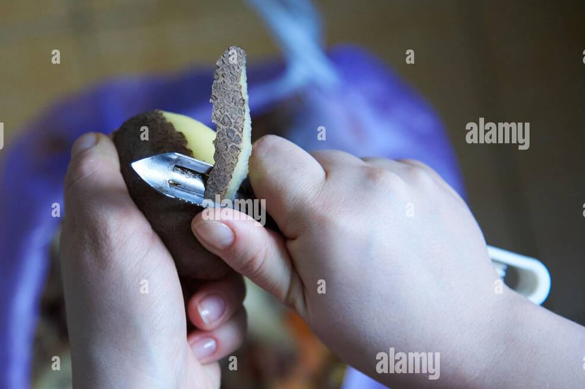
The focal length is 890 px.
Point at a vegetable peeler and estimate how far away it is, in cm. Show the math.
Location: (193, 183)
Endpoints: (131, 164), (549, 280)
Span in pixels = √((549 − 131)² + (280 − 164)²) = 434 px
Actual span ≈ 17.3 cm
Depth = focal length × actual span / span in pixels = 890 × 17.3 / 434 = 35.5 cm
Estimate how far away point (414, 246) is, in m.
0.361
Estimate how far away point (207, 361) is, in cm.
42.4
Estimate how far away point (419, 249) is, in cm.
36.2
